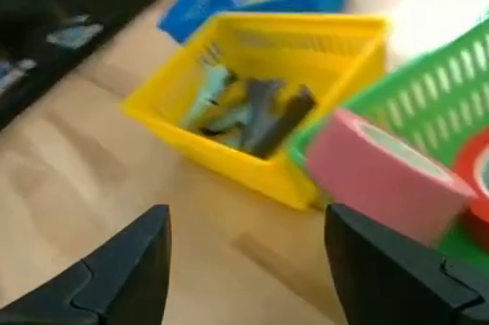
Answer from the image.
If the next step is grabbing the pink roll, which way, left or right in the camera image, should the gripper head? Answer: right
If a marble started at the pink roll and rolled straight toward the left edge of the photo, would it cross the photo's centre line? Answer: yes
